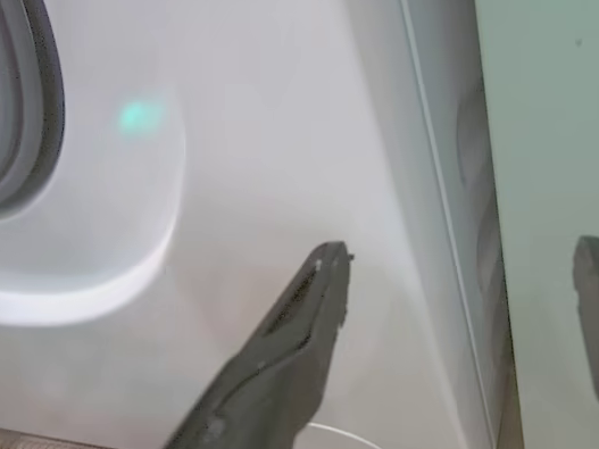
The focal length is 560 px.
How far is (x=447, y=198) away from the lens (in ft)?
0.819

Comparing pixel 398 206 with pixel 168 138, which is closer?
pixel 398 206

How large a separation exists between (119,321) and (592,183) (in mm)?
296

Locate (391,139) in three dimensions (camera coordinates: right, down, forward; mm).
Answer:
(33, -31, 206)

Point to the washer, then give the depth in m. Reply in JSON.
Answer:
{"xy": [242, 41], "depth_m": 0.194}

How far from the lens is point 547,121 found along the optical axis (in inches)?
6.88

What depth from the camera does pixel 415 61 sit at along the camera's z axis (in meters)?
0.203

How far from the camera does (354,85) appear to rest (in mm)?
189

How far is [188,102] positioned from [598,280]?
0.176 m

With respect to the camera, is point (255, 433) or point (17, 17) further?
point (17, 17)

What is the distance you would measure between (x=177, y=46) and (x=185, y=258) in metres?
0.126

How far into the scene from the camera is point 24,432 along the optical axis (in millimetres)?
669

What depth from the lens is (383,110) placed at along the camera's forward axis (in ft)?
0.649

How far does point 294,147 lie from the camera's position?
0.723ft

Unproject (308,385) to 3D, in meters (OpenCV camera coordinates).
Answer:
(0.002, 0.023, 0.085)

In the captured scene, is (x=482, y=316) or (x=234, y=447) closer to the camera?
(x=234, y=447)

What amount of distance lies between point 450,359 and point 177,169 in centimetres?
17.0

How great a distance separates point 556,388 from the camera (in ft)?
0.932
